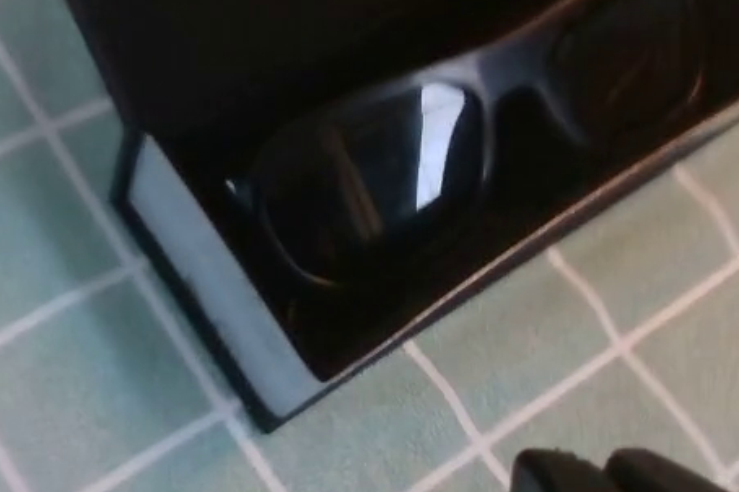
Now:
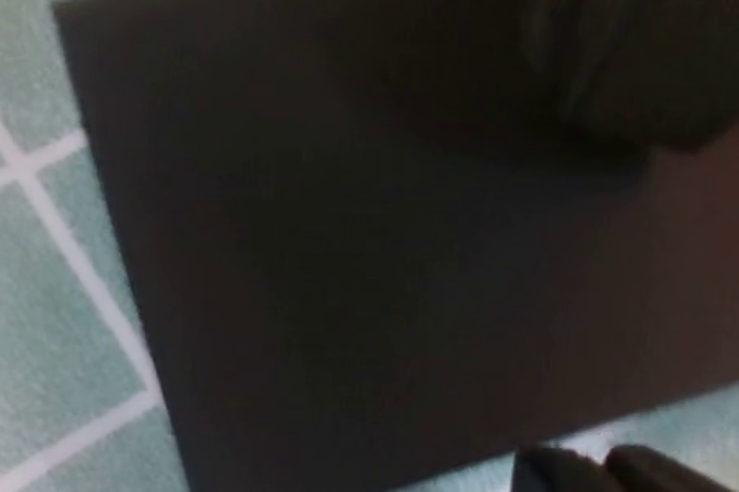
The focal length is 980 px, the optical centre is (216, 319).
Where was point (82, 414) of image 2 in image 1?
[86, 276]
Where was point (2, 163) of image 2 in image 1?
[34, 120]
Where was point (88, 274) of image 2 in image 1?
[90, 192]
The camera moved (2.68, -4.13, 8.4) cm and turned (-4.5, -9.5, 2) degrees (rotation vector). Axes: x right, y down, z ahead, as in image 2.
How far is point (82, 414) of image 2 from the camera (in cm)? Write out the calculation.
Same point in image 1: (86, 276)
Lens distortion: small
Corrected for the turn = (86, 276) rotated by (4.5, 9.5, -2) degrees = (246, 201)
Parallax in y = 201 − 414 = -213 px
Pixels from centre = 201 − 319 = -118 px
Depth = (focal length × move down − pixels from centre × move ahead) ÷ parallax = (980 × (-4.13) − (-118) × 8.4) ÷ (-213) = (-4047.4 − (-991.2)) ÷ (-213) = -3056.2 ÷ (-213) = 14.3 cm
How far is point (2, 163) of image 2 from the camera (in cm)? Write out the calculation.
Same point in image 1: (34, 120)
Lens distortion: small
Corrected for the turn = (34, 120) rotated by (4.5, 9.5, -2) degrees = (189, 46)
Parallax in x = 189 − 2 = 187 px
Pixels from centre = 189 − 216 = -27 px
Depth = (focal length × move right − pixels from centre × move ahead) ÷ parallax = (980 × 2.68 − (-27) × 8.4) ÷ 187 = (2626.4 − (-226.8)) ÷ 187 = 2853.2 ÷ 187 = 15.3 cm
